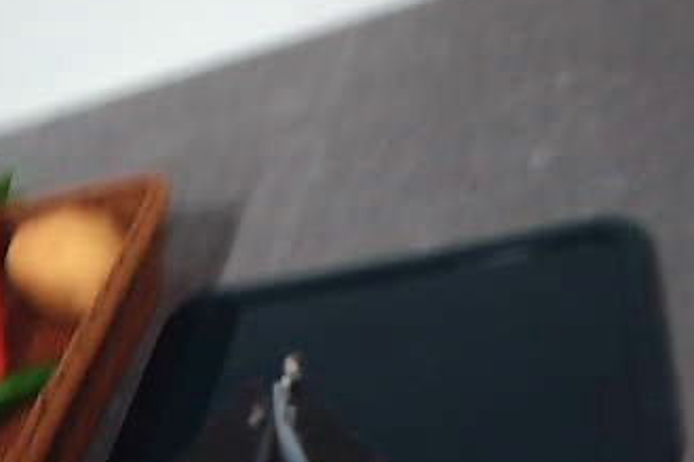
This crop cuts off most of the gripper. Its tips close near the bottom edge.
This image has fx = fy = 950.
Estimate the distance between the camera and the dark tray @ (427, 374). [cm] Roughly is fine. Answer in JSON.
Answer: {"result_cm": 44}
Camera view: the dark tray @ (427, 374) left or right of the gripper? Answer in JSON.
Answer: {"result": "right"}
